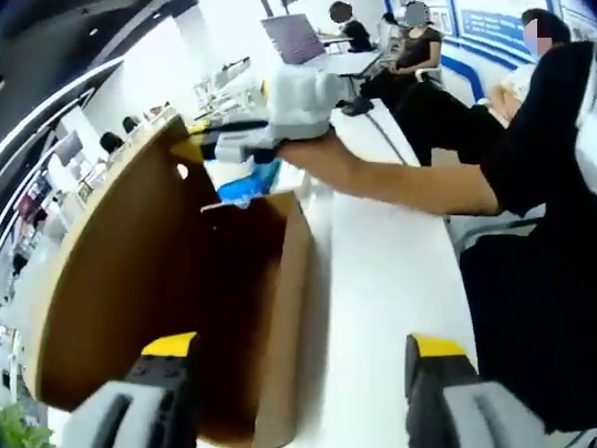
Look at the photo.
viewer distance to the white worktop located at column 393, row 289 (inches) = 10.3
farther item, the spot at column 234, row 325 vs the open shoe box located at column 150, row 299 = spot at column 234, row 325
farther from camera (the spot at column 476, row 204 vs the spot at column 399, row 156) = spot at column 399, row 156
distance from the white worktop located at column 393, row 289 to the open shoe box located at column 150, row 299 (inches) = 11.4
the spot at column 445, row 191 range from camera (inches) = 11.0
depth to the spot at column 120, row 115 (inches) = 145.1
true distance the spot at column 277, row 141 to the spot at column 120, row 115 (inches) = 227.6
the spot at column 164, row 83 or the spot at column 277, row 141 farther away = spot at column 164, row 83
